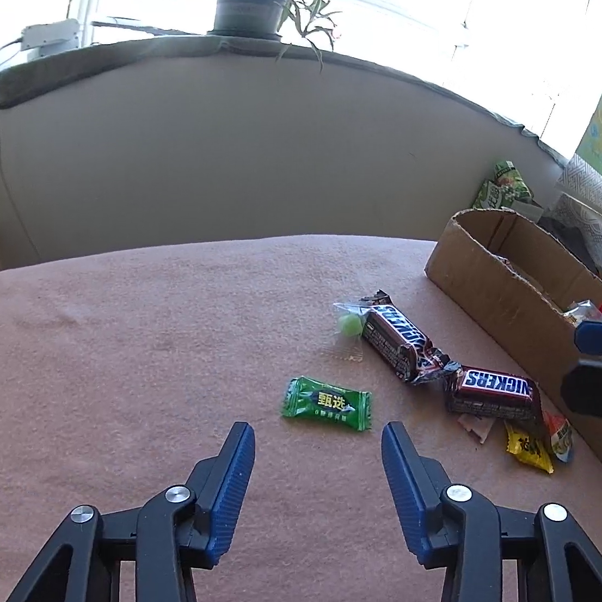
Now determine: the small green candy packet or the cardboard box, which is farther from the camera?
the cardboard box

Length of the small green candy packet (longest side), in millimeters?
47 mm

